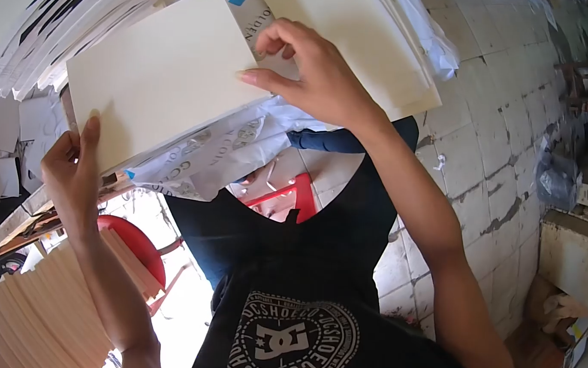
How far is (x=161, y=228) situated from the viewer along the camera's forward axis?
100.7cm

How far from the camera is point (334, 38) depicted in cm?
32.3

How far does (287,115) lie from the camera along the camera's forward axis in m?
0.374

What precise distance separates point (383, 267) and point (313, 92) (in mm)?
1130

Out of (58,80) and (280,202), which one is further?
(280,202)

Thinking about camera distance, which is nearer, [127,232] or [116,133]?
[116,133]

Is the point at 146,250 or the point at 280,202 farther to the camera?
the point at 280,202

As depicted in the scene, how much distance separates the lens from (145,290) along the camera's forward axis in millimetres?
504

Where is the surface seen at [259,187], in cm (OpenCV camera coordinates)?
(-13.4, 1.4, 102.7)

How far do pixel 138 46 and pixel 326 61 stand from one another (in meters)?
0.205

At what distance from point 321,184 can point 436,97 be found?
0.728m

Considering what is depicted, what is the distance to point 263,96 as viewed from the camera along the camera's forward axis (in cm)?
25.1

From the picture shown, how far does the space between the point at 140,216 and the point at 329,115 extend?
1.065 metres

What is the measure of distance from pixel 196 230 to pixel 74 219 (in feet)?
0.959

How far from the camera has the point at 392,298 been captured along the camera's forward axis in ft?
3.948

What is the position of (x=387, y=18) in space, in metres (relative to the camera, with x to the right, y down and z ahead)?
(0.153, -0.251, 0.328)

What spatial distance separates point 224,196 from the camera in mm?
539

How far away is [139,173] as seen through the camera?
14.47 inches

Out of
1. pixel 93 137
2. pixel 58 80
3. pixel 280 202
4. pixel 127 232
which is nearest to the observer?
pixel 93 137

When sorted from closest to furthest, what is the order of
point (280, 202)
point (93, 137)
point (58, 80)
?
1. point (93, 137)
2. point (58, 80)
3. point (280, 202)

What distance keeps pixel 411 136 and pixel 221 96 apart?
47.1 centimetres

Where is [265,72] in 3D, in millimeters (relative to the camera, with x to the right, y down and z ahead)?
(-25, -107, 235)

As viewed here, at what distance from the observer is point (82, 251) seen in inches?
8.06
